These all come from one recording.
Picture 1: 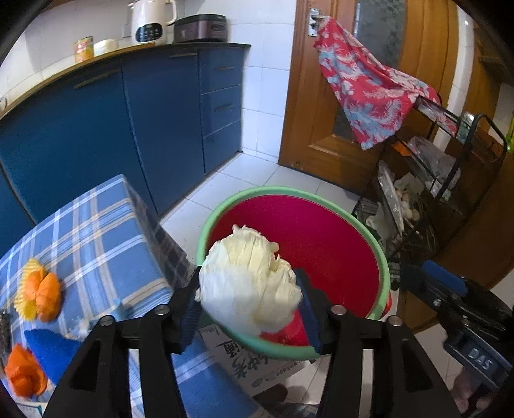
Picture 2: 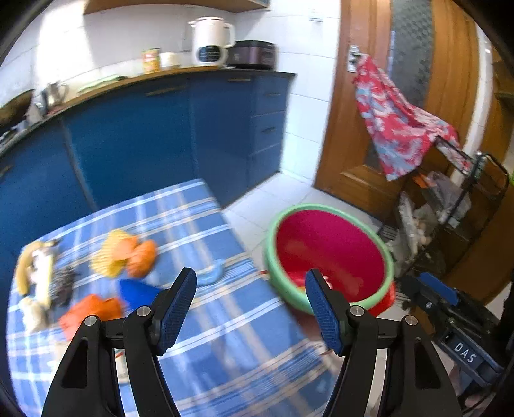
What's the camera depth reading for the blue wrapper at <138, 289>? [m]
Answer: 0.194
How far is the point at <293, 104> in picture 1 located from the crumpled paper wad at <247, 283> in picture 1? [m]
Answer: 1.132
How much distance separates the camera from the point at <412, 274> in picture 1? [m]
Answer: 0.105
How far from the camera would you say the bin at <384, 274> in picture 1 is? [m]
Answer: 0.201
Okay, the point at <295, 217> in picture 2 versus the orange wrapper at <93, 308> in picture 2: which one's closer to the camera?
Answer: orange wrapper at <93, 308> in picture 2
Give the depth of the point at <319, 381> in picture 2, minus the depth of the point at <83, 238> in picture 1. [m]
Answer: -0.038
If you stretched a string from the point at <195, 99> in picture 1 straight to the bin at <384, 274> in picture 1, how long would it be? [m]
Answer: 0.945
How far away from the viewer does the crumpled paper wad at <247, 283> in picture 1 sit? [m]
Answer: 0.078
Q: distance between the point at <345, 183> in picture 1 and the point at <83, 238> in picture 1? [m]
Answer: 1.270
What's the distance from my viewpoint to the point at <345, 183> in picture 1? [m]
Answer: 1.137
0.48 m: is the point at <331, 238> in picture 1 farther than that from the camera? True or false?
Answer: false
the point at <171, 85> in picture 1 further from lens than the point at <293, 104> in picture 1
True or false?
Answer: false
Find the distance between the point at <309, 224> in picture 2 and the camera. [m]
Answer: 0.433
